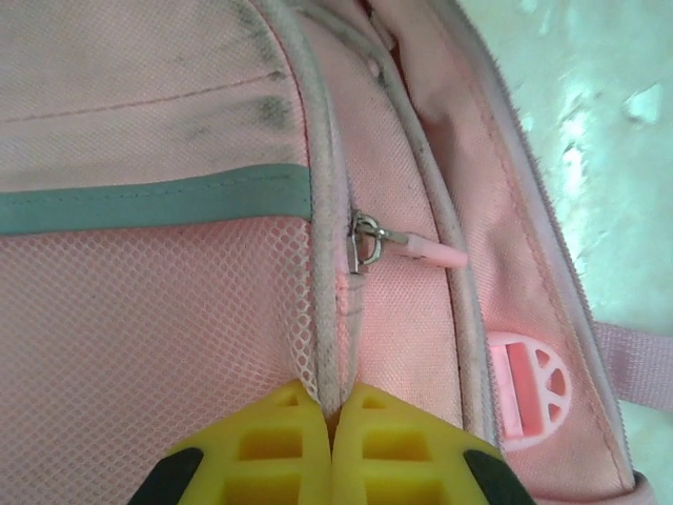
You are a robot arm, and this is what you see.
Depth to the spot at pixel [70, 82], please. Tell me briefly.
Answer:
Approximately 106 mm.
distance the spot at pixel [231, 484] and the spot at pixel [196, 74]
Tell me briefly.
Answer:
~91 mm
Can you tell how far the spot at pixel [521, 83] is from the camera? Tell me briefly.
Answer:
Roughly 150 mm.
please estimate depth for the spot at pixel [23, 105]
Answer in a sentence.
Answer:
That's 107 mm.
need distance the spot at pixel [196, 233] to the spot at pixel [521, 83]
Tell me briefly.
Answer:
About 128 mm apart.
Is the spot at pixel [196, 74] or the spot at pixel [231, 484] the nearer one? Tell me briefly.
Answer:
Closer: the spot at pixel [231, 484]
